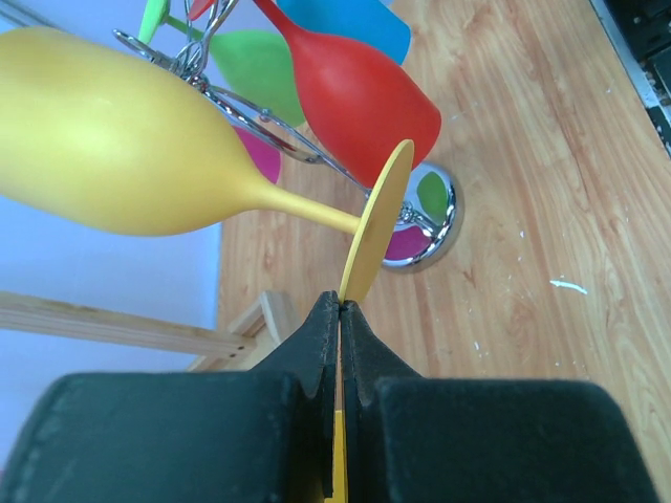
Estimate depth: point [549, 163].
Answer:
~42.8 cm
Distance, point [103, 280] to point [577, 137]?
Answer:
~71.3 cm
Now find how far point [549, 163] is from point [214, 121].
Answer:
~37.7 cm
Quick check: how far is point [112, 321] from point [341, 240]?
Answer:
~32.0 cm
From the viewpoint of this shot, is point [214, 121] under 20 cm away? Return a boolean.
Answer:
True
